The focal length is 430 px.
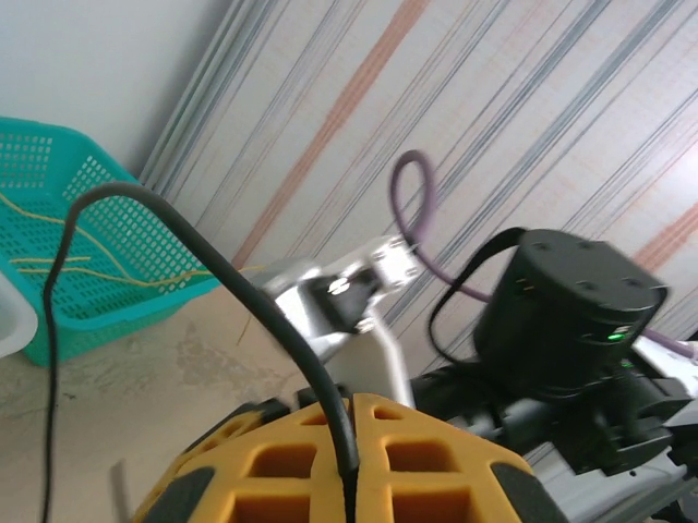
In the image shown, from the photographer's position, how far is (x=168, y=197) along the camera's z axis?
885 millimetres

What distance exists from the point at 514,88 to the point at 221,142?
0.531 meters

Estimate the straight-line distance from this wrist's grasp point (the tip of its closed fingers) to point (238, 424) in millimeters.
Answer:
120

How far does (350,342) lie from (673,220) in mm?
646

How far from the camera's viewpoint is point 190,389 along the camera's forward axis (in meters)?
0.536

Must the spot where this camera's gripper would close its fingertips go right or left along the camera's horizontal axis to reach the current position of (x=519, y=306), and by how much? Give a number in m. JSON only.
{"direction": "right", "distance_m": 0.073}

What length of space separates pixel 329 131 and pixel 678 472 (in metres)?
0.650

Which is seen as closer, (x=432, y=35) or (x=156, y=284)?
(x=156, y=284)

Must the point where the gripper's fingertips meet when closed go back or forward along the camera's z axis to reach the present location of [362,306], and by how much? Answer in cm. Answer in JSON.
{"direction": "forward", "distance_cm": 7.3}

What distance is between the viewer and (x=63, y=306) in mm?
509

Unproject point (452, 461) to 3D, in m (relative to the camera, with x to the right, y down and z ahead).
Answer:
(0.017, 0.031, 0.065)

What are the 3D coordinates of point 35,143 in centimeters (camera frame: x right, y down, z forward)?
(-43.9, -16.4, 59.7)

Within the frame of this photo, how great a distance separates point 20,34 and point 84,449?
538 millimetres

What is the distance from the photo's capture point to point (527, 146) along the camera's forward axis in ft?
2.150

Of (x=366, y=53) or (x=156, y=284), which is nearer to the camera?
(x=156, y=284)

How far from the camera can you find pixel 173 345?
57.6cm

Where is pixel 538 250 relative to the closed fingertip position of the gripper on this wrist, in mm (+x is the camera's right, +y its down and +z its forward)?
(83, -38, 89)

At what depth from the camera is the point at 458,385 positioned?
0.204 metres

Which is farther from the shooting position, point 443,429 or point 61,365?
point 61,365

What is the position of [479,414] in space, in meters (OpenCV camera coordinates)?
(0.062, 0.071, 0.194)

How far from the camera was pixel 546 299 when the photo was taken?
167mm

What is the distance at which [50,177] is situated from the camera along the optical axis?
2.095 ft

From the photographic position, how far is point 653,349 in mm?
300

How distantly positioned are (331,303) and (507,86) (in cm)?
62.3

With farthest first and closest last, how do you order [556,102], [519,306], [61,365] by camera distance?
[556,102] → [61,365] → [519,306]

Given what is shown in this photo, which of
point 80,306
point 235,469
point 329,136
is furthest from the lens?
point 329,136

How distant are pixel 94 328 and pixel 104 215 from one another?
31.8 cm
